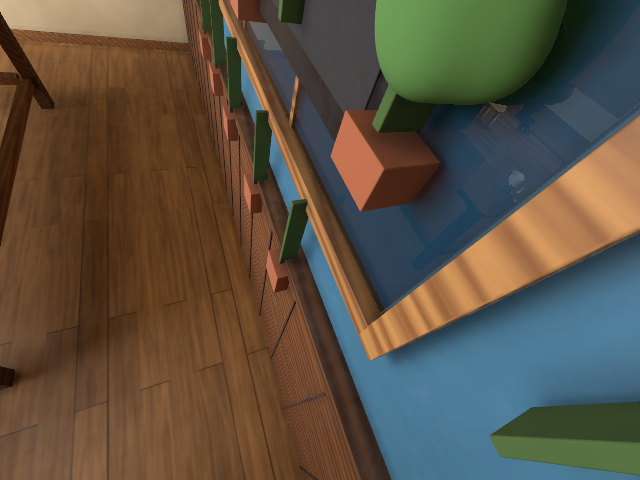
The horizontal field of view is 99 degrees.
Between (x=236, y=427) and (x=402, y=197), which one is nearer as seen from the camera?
(x=402, y=197)

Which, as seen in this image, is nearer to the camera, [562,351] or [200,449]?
[562,351]

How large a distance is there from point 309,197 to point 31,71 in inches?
106.28

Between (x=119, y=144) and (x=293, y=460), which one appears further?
(x=119, y=144)

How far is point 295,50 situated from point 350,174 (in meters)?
0.38

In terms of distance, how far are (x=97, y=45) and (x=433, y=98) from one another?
12.902 feet

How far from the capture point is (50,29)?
8.451 ft

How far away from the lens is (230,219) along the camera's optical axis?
6.562 feet

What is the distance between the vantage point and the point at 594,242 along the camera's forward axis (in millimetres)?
171

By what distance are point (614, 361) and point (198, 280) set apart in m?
1.79

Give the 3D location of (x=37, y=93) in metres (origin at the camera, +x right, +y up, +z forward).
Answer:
(-2.140, 1.110, 2.069)

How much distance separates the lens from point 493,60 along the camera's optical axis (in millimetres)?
185

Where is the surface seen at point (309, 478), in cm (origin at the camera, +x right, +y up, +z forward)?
(-4.4, -100.7, 115.4)

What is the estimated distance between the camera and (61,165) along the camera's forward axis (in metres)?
1.93

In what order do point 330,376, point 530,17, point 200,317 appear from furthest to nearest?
point 200,317
point 330,376
point 530,17

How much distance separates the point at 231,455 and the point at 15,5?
3944mm

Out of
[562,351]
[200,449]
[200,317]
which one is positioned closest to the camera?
[562,351]

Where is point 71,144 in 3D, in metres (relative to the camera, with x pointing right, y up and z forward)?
(-1.857, 0.714, 2.041)

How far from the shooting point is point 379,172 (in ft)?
0.93

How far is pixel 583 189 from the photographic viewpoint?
0.17 meters

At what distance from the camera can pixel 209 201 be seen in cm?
204.4

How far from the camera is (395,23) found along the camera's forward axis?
0.668ft

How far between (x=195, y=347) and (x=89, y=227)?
41.33 inches
